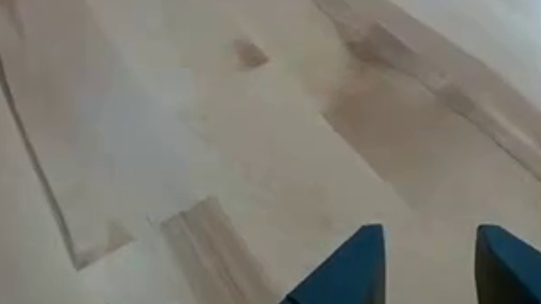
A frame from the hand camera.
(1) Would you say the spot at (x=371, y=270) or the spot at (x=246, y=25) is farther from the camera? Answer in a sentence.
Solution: Between the spot at (x=371, y=270) and the spot at (x=246, y=25), the one lying at greater depth is the spot at (x=246, y=25).
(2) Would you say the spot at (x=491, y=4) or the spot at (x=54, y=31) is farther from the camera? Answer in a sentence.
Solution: Between the spot at (x=491, y=4) and the spot at (x=54, y=31), the one lying at greater depth is the spot at (x=54, y=31).
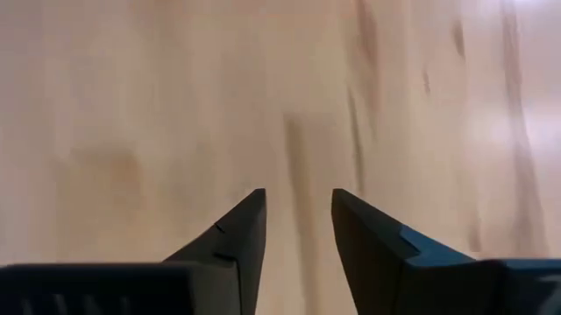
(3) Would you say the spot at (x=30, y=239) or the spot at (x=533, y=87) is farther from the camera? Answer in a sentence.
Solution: Between the spot at (x=30, y=239) and the spot at (x=533, y=87), the one lying at greater depth is the spot at (x=533, y=87).
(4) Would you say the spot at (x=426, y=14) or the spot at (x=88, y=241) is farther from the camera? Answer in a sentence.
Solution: Between the spot at (x=426, y=14) and the spot at (x=88, y=241), the one lying at greater depth is the spot at (x=426, y=14).
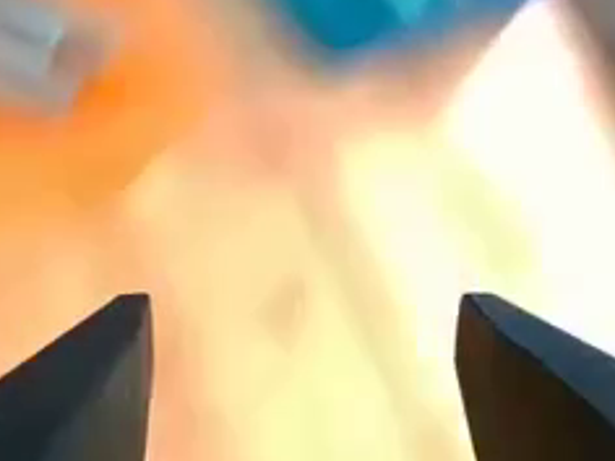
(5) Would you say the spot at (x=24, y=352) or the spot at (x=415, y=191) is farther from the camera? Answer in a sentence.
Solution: Between the spot at (x=24, y=352) and the spot at (x=415, y=191), the one lying at greater depth is the spot at (x=415, y=191).
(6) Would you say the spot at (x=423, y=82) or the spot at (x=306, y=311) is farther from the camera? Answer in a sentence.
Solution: Between the spot at (x=423, y=82) and the spot at (x=306, y=311), the one lying at greater depth is the spot at (x=423, y=82).
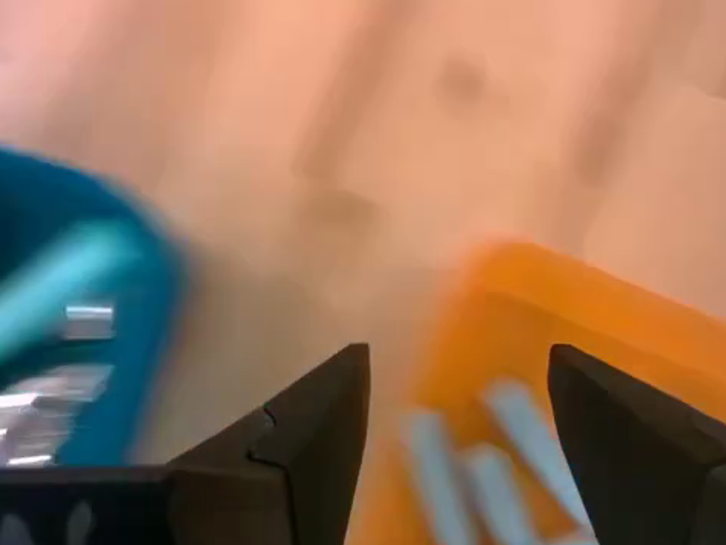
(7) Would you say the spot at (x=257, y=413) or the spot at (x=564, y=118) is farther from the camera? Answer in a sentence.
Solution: Between the spot at (x=257, y=413) and the spot at (x=564, y=118), the one lying at greater depth is the spot at (x=564, y=118).
